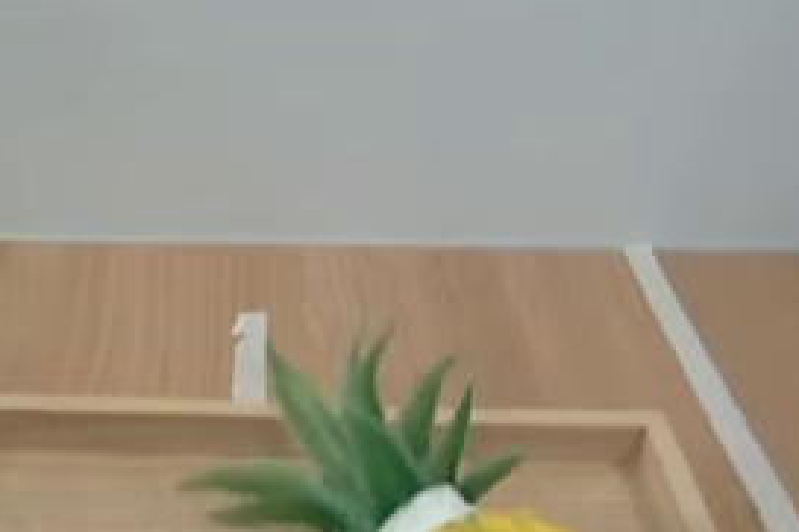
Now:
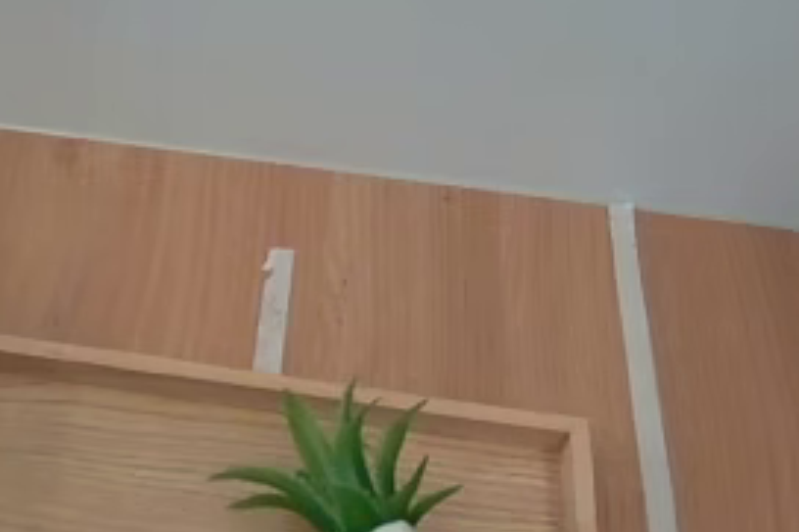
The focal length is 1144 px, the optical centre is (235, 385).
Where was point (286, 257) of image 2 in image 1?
[258, 319]
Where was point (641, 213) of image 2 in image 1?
[663, 252]
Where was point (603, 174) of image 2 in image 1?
[613, 219]
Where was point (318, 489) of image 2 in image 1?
[329, 480]
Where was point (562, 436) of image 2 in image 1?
[636, 435]
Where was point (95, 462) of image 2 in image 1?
[30, 527]
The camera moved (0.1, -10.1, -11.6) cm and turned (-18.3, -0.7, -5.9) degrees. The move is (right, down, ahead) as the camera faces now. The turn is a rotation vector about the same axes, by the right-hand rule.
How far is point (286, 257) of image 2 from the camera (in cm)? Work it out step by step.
Same point in image 1: (258, 319)
Lens distortion: small
Corrected for the turn = (258, 319) rotated by (18.3, 0.7, 5.9) degrees = (301, -64)
Parallax in y = -64 - 257 = -321 px
Pixels from centre = -64 - 385 = -449 px
Depth = (focal length * move down - pixels from centre * move ahead) / parallax = (1144 * (-10.1) - (-449) * (-11.6)) / (-321) = (-11554.4 - 5208.4) / (-321) = -16762.8 / (-321) = 52.2 cm
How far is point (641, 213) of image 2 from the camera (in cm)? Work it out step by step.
Same point in image 1: (663, 252)
Lens distortion: small
Corrected for the turn = (663, 252) rotated by (18.3, 0.7, 5.9) degrees = (750, -95)
Parallax in y = -95 - 213 = -308 px
Pixels from centre = -95 - 385 = -480 px
Depth = (focal length * move down - pixels from centre * move ahead) / parallax = (1144 * (-10.1) - (-480) * (-11.6)) / (-308) = (-11554.4 - 5568) / (-308) = -17122.4 / (-308) = 55.6 cm
